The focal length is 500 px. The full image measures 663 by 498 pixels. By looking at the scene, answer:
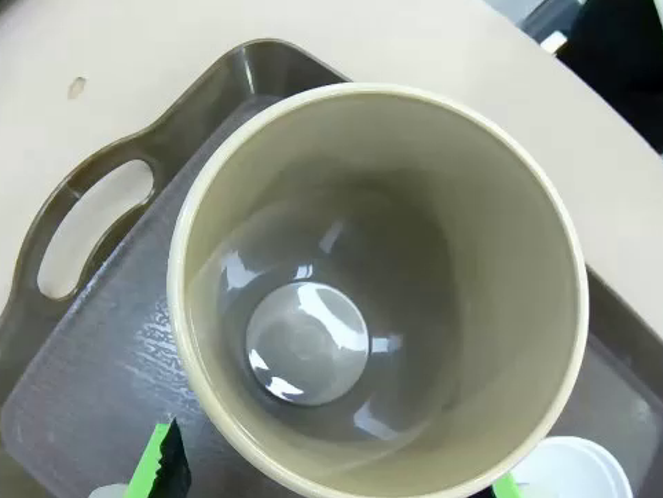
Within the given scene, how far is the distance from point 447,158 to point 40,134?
249 mm

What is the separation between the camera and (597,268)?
0.29 m

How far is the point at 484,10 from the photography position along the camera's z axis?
1.075ft

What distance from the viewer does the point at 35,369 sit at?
0.719 ft

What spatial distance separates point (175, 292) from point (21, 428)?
0.21 meters

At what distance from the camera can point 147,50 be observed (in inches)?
10.93

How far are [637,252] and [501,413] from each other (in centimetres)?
26.8

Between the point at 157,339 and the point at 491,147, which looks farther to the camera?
the point at 157,339

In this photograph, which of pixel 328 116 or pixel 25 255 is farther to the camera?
pixel 25 255

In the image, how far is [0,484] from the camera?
188mm

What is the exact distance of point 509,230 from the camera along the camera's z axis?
109 millimetres

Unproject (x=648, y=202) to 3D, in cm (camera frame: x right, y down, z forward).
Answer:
(23.0, -3.8, 31.2)

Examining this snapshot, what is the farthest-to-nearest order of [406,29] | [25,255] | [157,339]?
[406,29] → [157,339] → [25,255]

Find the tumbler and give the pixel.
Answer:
(378,293)

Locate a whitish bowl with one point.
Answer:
(563,495)

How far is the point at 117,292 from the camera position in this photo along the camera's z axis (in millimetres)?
237

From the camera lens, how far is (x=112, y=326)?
232 mm

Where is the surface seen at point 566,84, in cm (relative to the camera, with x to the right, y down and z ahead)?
(17.0, -12.2, 32.4)

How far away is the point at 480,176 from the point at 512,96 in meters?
0.24
